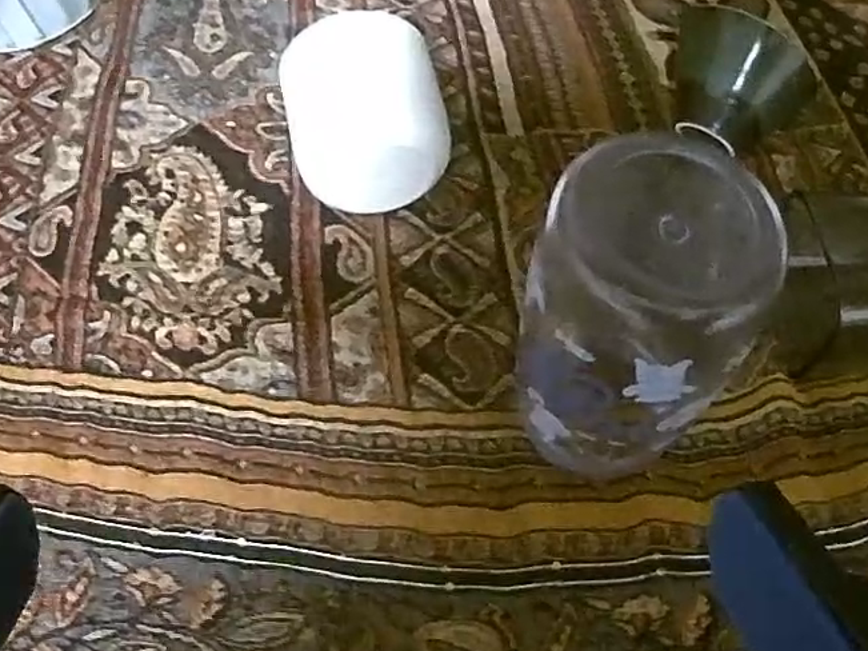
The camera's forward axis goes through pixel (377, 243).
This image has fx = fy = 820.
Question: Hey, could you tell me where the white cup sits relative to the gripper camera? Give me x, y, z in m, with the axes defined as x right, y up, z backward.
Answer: -0.007, 0.072, -0.325

